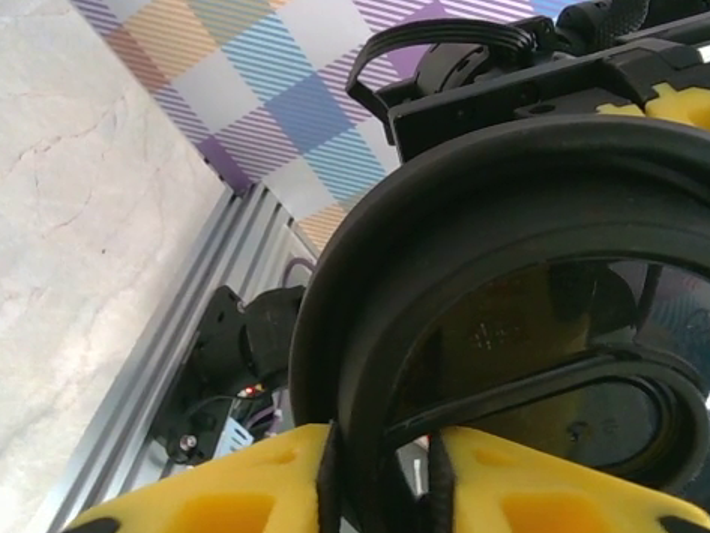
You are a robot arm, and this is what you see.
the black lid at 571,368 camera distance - 0.083 metres
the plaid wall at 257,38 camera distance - 0.719 metres
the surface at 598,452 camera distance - 0.094 metres
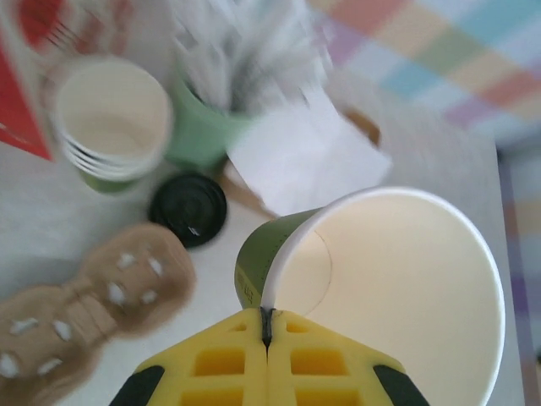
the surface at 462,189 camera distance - 0.693 metres
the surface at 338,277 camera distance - 0.192 metres
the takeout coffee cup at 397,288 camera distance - 0.152 metres
